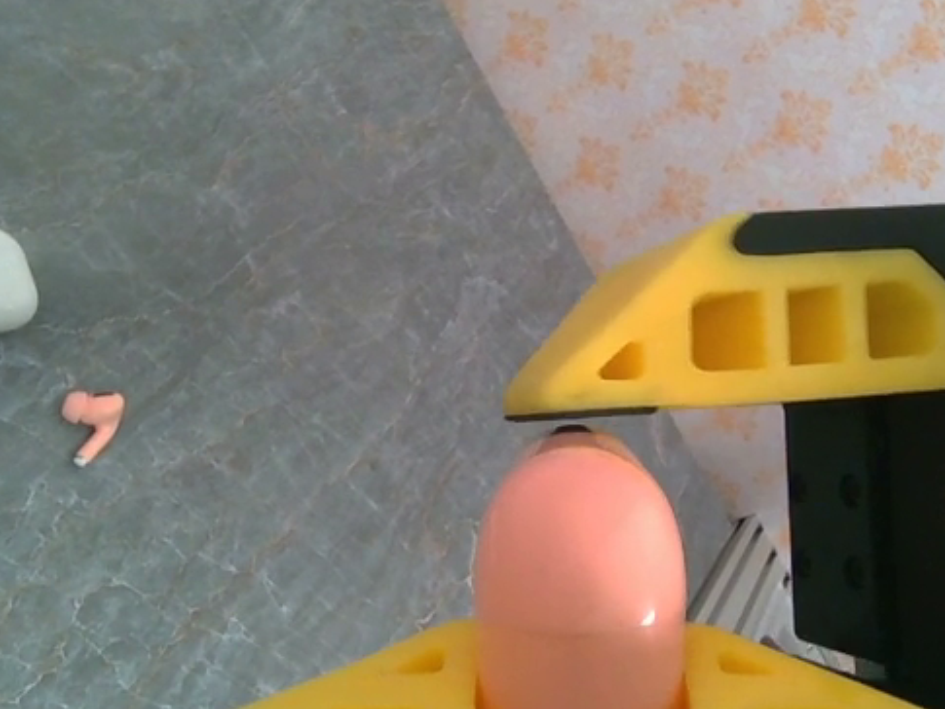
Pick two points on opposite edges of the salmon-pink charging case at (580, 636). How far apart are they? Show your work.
True size ≈ 1.9 cm
Edge pixels: (478, 636), (682, 636)
Size in pixels = 682 - 478 = 204 px
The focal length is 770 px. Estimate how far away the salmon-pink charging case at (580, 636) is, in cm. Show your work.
Distance = focal length × true size / size in pixels = 770 × 1.9 / 204 = 7.2 cm
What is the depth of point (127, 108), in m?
0.399
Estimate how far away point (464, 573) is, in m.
0.450
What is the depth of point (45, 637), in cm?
27.9
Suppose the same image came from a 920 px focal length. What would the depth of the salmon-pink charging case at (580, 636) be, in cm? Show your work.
Distance = focal length × true size / size in pixels = 920 × 1.9 / 204 = 8.6 cm
